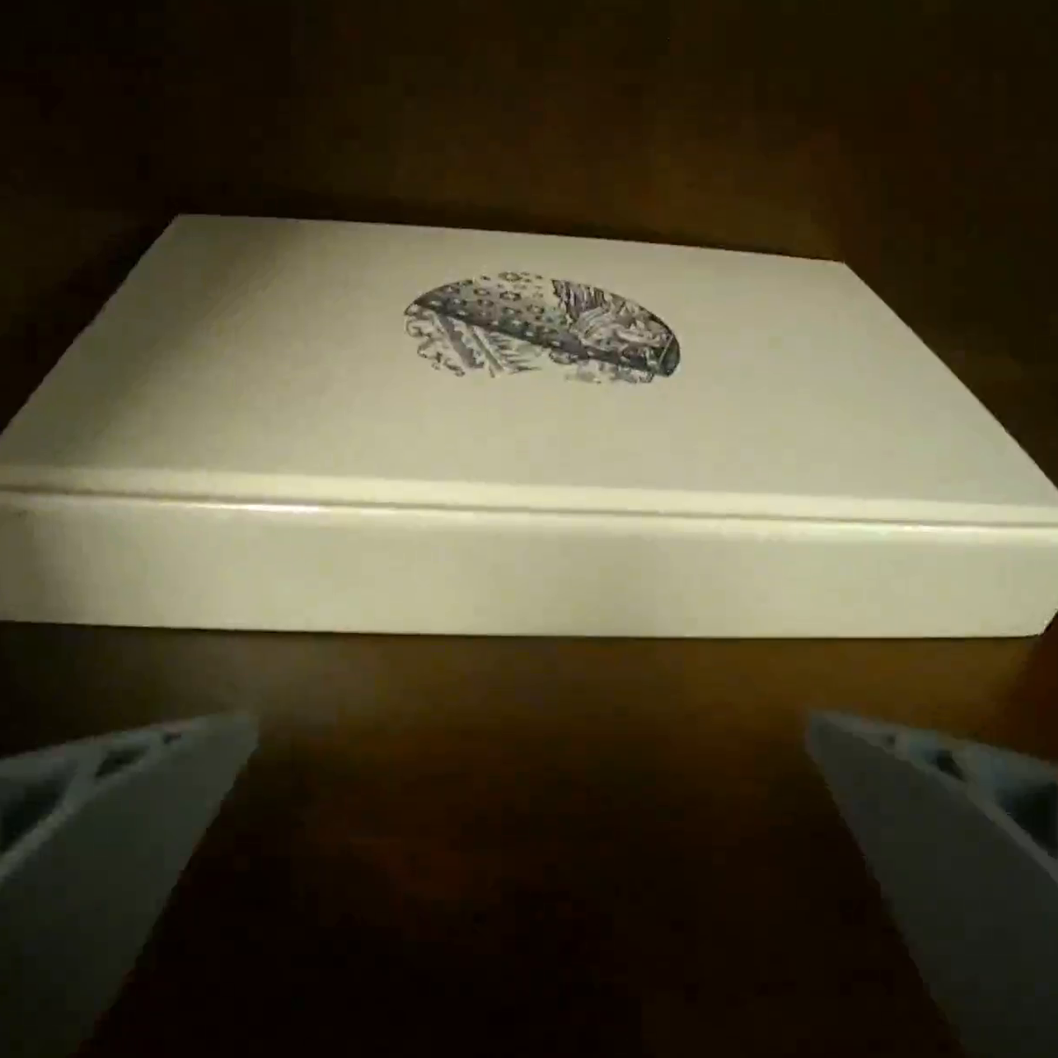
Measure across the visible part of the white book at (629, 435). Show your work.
Physical size: about 23.4 cm
Edge pixels: (17, 415), (1021, 449)
Size in pixels = sqrt((1021 - 17)^2 + (449 - 415)^2) = 1005 px
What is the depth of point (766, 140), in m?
0.280
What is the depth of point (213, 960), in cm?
12.1
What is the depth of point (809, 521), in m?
0.173
